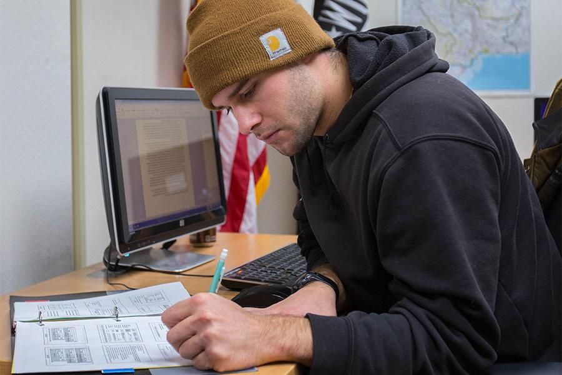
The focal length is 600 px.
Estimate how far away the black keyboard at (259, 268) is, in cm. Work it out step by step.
Edge pixels: (223, 286), (301, 252)
Physical size ≈ 19.9 cm
Apparent size = √((301 − 223)² + (286 − 252)²) = 85 px
Depth = focal length × physical size ÷ apparent size = 600 × 19.9 ÷ 85 = 140.5 cm
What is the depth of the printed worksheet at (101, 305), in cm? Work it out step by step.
Edge pixels: (13, 318), (189, 295)
Physical size ≈ 32.9 cm
Apparent size = √((189 − 13)² + (318 − 295)²) = 177 px
Depth = focal length × physical size ÷ apparent size = 600 × 32.9 ÷ 177 = 111.5 cm
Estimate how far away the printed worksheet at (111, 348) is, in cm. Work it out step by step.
Edge pixels: (12, 369), (189, 361)
Physical size ≈ 26.5 cm
Apparent size = √((189 − 12)² + (369 − 361)²) = 177 px
Depth = focal length × physical size ÷ apparent size = 600 × 26.5 ÷ 177 = 89.8 cm
